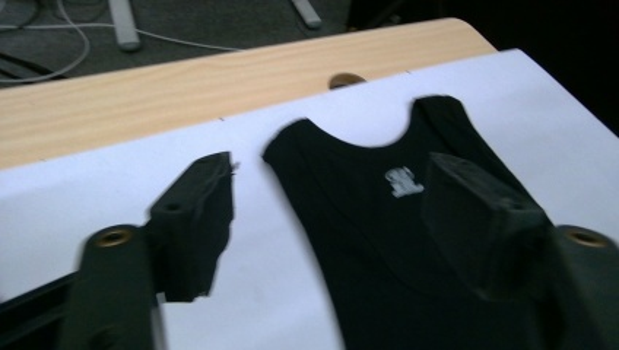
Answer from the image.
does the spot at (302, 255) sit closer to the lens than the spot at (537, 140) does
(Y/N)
Y.

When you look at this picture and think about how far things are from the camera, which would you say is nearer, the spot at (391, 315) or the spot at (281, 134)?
The spot at (391, 315).

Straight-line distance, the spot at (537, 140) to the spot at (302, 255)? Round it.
28 centimeters.

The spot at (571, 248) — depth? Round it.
6 centimeters.

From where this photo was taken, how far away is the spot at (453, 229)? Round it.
9 centimeters.

